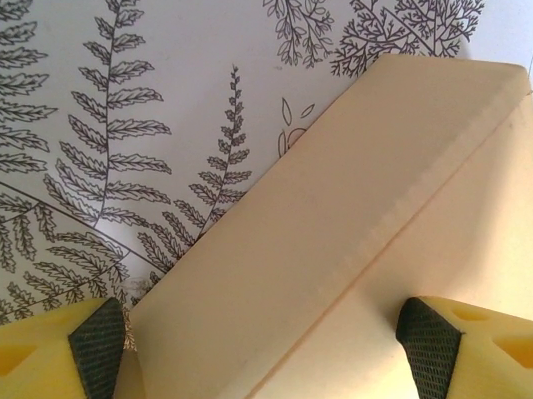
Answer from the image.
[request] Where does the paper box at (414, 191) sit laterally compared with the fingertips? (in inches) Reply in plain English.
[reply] Best guess: 1.2in right.
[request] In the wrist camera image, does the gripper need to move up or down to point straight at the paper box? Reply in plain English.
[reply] Up, as the camera sees it.
